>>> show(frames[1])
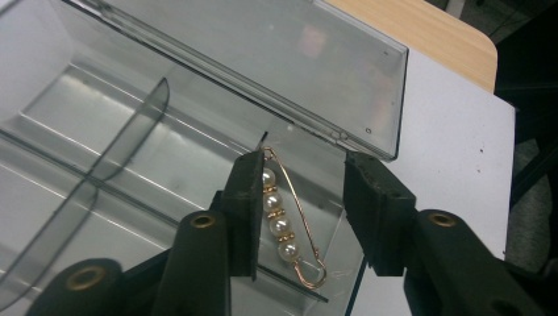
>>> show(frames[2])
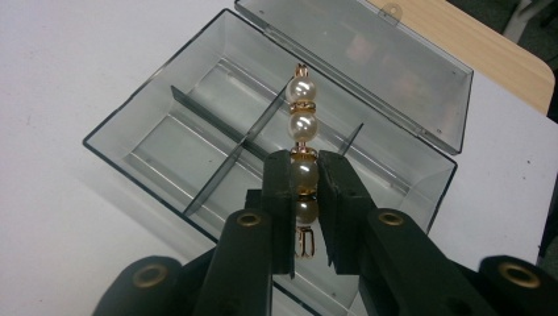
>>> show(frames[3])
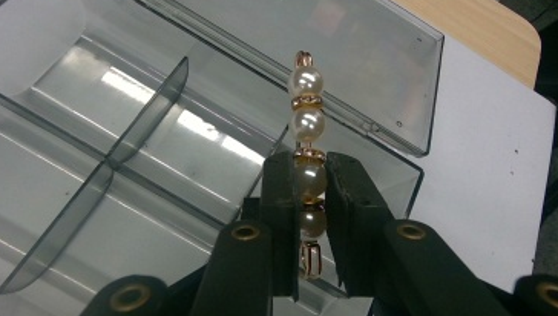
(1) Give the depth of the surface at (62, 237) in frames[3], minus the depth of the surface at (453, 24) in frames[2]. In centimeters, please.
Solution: -17.7 centimetres
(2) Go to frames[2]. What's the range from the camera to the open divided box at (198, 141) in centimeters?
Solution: 20.2 centimetres
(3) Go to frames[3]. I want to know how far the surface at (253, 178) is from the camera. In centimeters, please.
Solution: 17.3 centimetres
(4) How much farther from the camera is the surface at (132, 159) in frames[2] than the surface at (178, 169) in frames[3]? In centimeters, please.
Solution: 2.5 centimetres
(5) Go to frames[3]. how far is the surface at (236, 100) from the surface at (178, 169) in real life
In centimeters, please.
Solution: 4.7 centimetres
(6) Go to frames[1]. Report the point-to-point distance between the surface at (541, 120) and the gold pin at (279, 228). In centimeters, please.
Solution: 110.5 centimetres
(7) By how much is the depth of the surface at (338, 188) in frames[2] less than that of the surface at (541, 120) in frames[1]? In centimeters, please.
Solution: 80.2 centimetres
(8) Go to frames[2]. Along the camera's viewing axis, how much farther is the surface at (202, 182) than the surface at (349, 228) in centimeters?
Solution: 11.8 centimetres
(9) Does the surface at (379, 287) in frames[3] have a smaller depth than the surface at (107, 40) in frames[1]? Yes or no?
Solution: Yes
